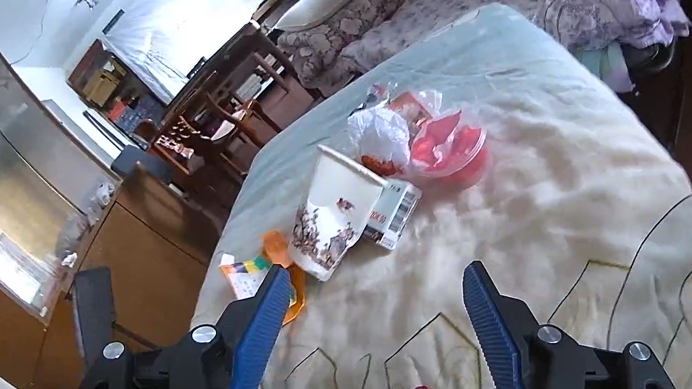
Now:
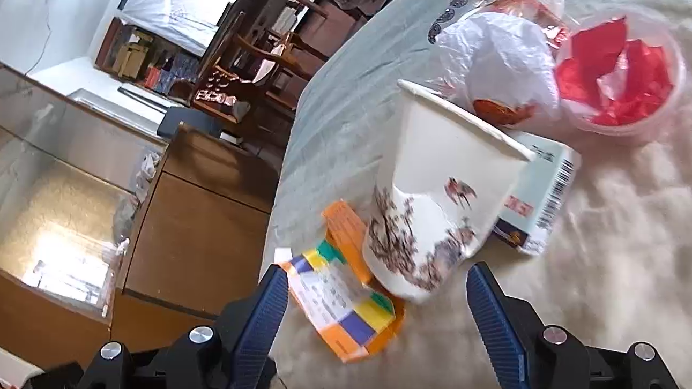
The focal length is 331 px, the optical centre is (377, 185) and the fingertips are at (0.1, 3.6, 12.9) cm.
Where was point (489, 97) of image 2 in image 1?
[369, 154]
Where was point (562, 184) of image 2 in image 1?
[406, 206]
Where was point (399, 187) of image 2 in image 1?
[311, 202]
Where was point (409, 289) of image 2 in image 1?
[314, 266]
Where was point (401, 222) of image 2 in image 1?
[311, 223]
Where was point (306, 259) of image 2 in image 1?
[244, 265]
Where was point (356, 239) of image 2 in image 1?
[283, 250]
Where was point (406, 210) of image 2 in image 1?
[314, 216]
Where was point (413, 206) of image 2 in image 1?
[318, 213]
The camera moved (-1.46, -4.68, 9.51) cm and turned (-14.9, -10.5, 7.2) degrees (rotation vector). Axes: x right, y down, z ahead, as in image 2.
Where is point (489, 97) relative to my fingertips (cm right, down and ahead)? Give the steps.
Same point in image 1: (369, 154)
Lens distortion: too large to triangulate
Depth by eye: about 12.0 cm
Right of the camera: about 4.3 cm
Down from the camera: about -3.4 cm
From the fingertips = (right, down, depth) - fingertips = (4.3, -3.4, 12.0) - (0.1, 3.6, 12.9) = (4.2, -7.0, -0.9) cm
If I closed now, would that point be between the fingertips? no
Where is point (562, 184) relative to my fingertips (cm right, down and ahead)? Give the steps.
Same point in image 1: (406, 206)
Lens distortion: too large to triangulate
Depth by eye: about 11.4 cm
Right of the camera: about 7.2 cm
Down from the camera: about 0.0 cm
From the fingertips = (right, down, depth) - fingertips = (7.2, 0.0, 11.4) - (0.1, 3.6, 12.9) = (7.1, -3.6, -1.5) cm
If I closed now, would that point be between the fingertips? no
